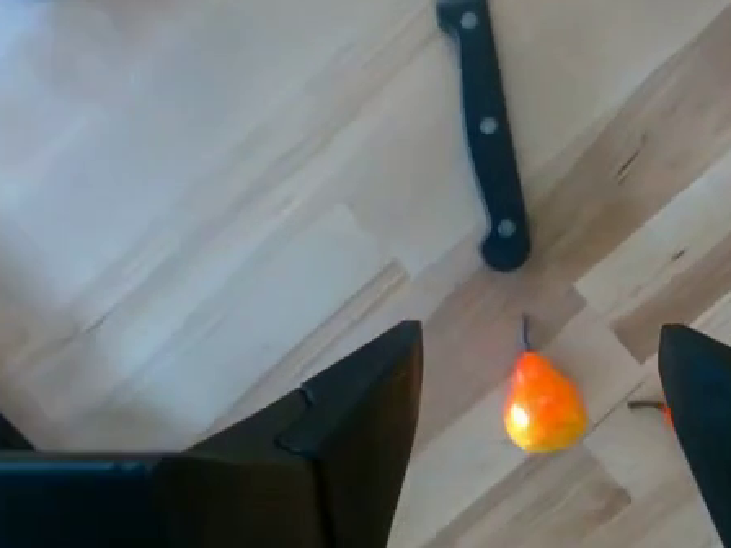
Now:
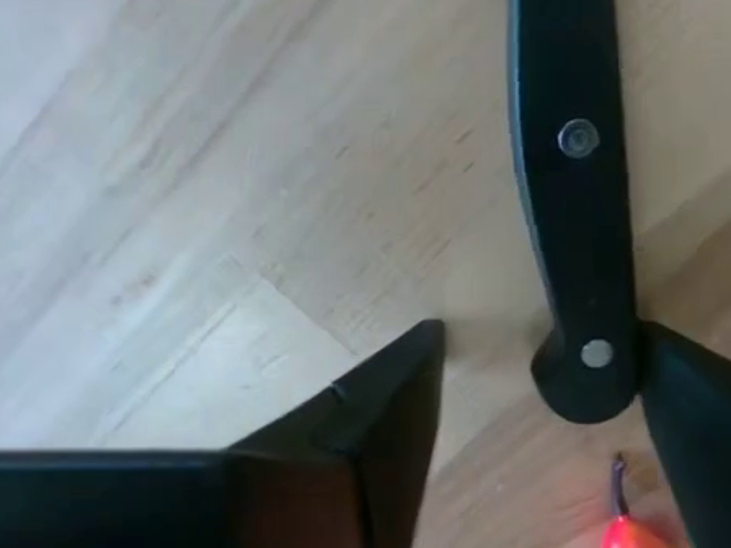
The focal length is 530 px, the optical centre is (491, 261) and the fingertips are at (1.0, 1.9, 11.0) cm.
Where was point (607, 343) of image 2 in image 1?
[511, 221]
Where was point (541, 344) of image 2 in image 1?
[479, 241]
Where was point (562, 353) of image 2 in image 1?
[490, 232]
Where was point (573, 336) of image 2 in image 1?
[495, 221]
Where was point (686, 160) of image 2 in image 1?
[541, 145]
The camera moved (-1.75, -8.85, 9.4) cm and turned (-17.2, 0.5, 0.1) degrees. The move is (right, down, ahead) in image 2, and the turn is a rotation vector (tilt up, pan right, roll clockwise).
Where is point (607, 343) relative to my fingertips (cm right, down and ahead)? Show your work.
Same point in image 1: (511, 221)
Lens distortion: small
With the camera's turn undone = (511, 221) rotated by (17.2, -0.5, -0.1) degrees = (507, 52)
Disparity in y = 52 − 343 = -291 px
Pixels from centre = 52 − 261 = -209 px
Depth = (focal length × move down − pixels from centre × move ahead) / disparity = (530 × (-8.85) − (-209) × 9.4) / (-291) = (-4690.5 − (-1964.6)) / (-291) = -2725.9 / (-291) = 9.4 cm
Right of the camera = (x − centre x) × depth / focal length = (607 − 491) × 9.4 / 530 = 2.1 cm
Down from the camera = (y − centre y) × depth / focal length = (343 − 261) × 9.4 / 530 = 1.5 cm
From the fingertips = (right, down, depth) − fingertips = (2.1, 1.5, 9.4) − (1.0, 1.9, 11.0) = (1.1, -0.4, -1.6) cm
Between the fingers? yes
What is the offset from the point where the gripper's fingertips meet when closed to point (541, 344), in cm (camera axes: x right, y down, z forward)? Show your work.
Same point in image 1: (479, 241)
Lens distortion: small
With the camera's turn undone = (479, 241) rotated by (17.2, -0.5, -0.1) degrees = (473, 75)
Disparity in y = 75 − 344 = -269 px
Pixels from centre = 75 − 261 = -186 px
Depth = (focal length × move down − pixels from centre × move ahead) / disparity = (530 × (-8.85) − (-186) × 9.4) / (-269) = (-4690.5 − (-1748.4)) / (-269) = -2942.1 / (-269) = 10.9 cm
Right of the camera = (x − centre x) × depth / focal length = (541 − 491) × 10.9 / 530 = 1.0 cm
Down from the camera = (y − centre y) × depth / focal length = (344 − 261) × 10.9 / 530 = 1.7 cm
From the fingertips = (right, down, depth) − fingertips = (1.0, 1.7, 10.9) − (1.0, 1.9, 11.0) = (0.0, -0.2, -0.1) cm
Between the fingers? yes
